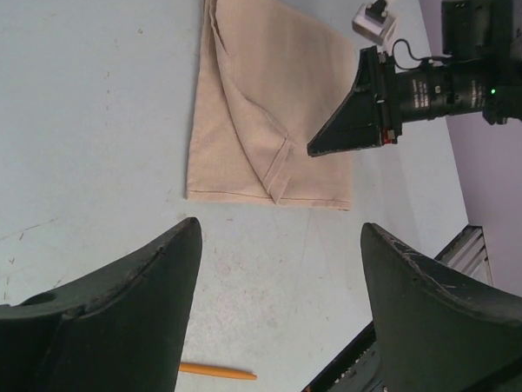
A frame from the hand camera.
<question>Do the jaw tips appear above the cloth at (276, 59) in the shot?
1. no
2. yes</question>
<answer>1</answer>
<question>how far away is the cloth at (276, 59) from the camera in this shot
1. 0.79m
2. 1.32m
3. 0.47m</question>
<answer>3</answer>
